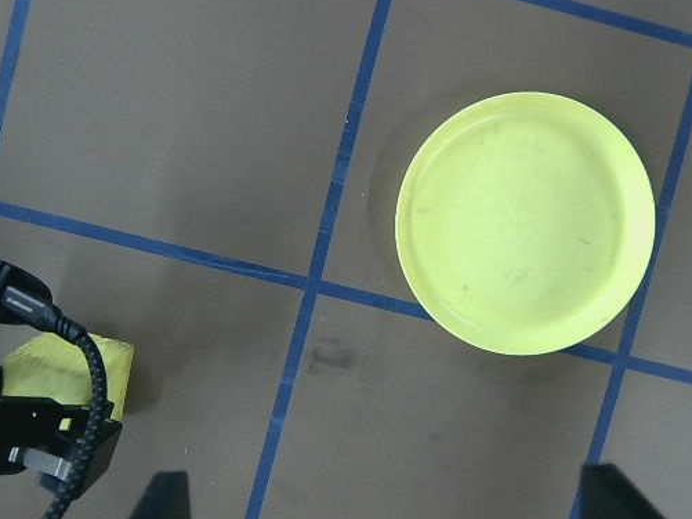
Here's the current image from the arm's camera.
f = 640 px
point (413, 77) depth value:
45 centimeters
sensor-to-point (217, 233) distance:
45 centimeters
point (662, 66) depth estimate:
46 centimeters
